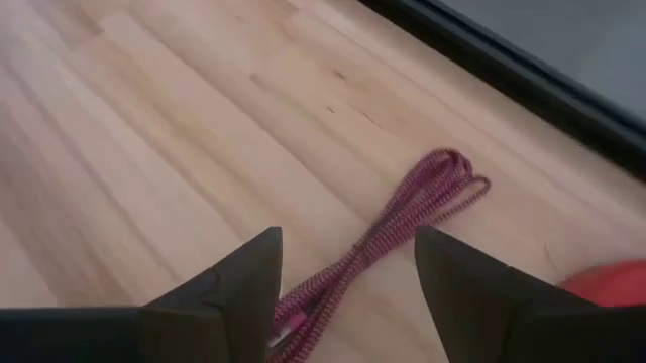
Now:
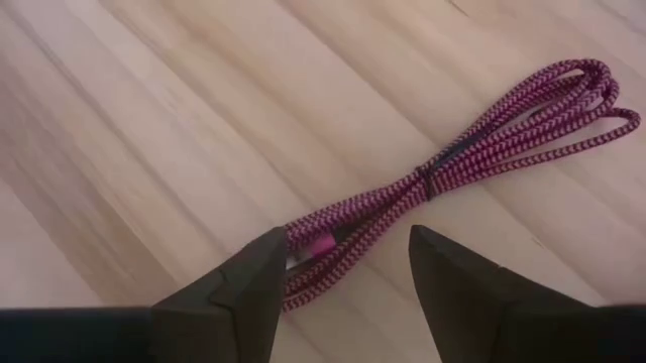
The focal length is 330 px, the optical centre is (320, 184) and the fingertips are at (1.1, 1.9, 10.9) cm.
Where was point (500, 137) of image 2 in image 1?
[408, 209]
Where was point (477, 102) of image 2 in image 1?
[387, 183]
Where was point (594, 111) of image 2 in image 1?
[462, 180]
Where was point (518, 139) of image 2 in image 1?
[420, 208]
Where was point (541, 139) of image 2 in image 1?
[433, 207]
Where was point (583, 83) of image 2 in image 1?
[450, 163]
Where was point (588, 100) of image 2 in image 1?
[457, 173]
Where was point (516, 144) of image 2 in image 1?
[419, 213]
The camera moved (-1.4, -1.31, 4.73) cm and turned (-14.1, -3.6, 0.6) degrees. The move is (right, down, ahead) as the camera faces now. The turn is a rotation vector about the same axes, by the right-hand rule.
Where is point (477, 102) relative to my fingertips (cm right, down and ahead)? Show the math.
In image 1: (387, 183)
Lens distortion: small
Without the rotation = (387, 183) rotated by (14.1, 3.6, -0.6) degrees = (411, 98)
Parallax in x = 411 - 477 = -66 px
Pixels from centre = 411 - 320 = 91 px
Depth = (focal length * move right - pixels from centre * move ahead) / parallax = (330 * (-1.4) - 91 * 4.73) / (-66) = (-462 - 430.43) / (-66) = -892.43 / (-66) = 13.5 cm
Right of the camera = (x - centre x) * depth / focal length = (477 - 320) * 13.5 / 330 = 6.4 cm
Down from the camera = (y - centre y) * depth / focal length = (102 - 184) * 13.5 / 330 = -3.4 cm
Offset = (right, down, depth) - fingertips = (6.4, -3.4, 13.5) - (1.1, 1.9, 10.9) = (5.3, -5.3, 2.6) cm
Between the fingers? no
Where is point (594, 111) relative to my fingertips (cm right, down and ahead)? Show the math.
In image 1: (462, 180)
Lens distortion: small
Without the rotation = (462, 180) rotated by (14.1, 3.6, -0.6) degrees = (492, 94)
Parallax in x = 492 - 594 = -102 px
Pixels from centre = 492 - 320 = 172 px
Depth = (focal length * move right - pixels from centre * move ahead) / parallax = (330 * (-1.4) - 172 * 4.73) / (-102) = (-462 - 813.56) / (-102) = -1275.56 / (-102) = 12.5 cm
Right of the camera = (x - centre x) * depth / focal length = (594 - 320) * 12.5 / 330 = 10.4 cm
Down from the camera = (y - centre y) * depth / focal length = (111 - 184) * 12.5 / 330 = -2.8 cm
Offset = (right, down, depth) - fingertips = (10.4, -2.8, 12.5) - (1.1, 1.9, 10.9) = (9.3, -4.7, 1.6) cm
Between the fingers? no
